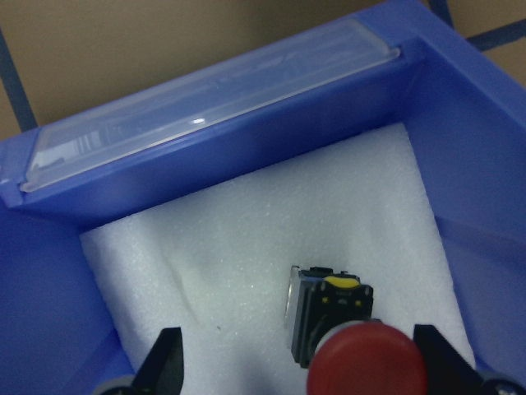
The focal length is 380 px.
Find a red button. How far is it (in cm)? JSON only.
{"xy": [370, 358], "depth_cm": 11.4}
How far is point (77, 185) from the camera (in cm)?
15.2
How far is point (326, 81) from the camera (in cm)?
15.1
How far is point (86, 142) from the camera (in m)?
0.157
